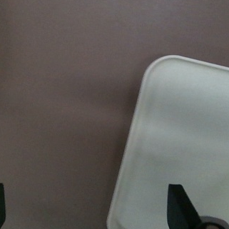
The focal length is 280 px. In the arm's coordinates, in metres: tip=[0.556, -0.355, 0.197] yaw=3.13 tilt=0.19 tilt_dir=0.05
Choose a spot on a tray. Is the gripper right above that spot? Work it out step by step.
Tray: pixel (200, 124)
Spot straight below the gripper: (127, 113)
Gap right in the image ≈ 0.089 m
Gap up in the image ≈ -0.010 m
Image right, in the arm's axes = (cos(yaw), sin(yaw)) = (cos(3.13), sin(3.13)) = (-1.000, 0.012)
Image up, in the arm's axes = (-sin(yaw), cos(yaw)) = (-0.012, -1.000)
Move = gap right × image right + gap up × image up = 0.089 × (-1.000, 0.012) + (-0.010) × (-0.012, -1.000) = (-0.089, 0.011) m
Goal = tip + move = (0.556, -0.355) + (-0.089, 0.011) = (0.467, -0.344) m
Distance to move = √((-0.089)² + 0.011²) = 0.090 m
Lined up (within 0.02 m)? 0.090 ≥ 0.02, so no
